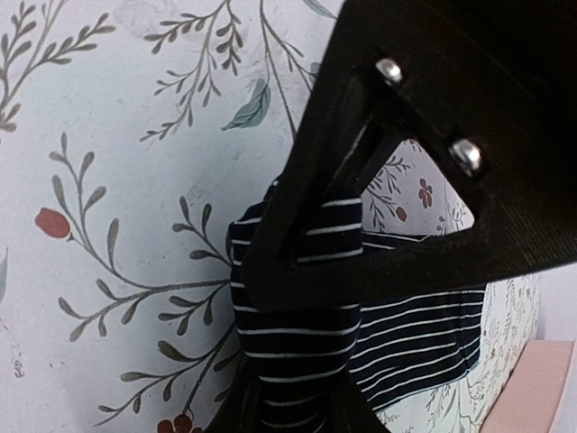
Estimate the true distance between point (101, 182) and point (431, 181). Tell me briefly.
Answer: Approximately 6.6 inches.
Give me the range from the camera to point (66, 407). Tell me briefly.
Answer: Roughly 2.4 inches from the viewpoint.
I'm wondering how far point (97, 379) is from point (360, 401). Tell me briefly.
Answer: Roughly 2.9 inches.
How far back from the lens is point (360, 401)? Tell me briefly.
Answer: That's 2.6 inches.
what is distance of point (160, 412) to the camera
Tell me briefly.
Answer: 3.1 inches or so.
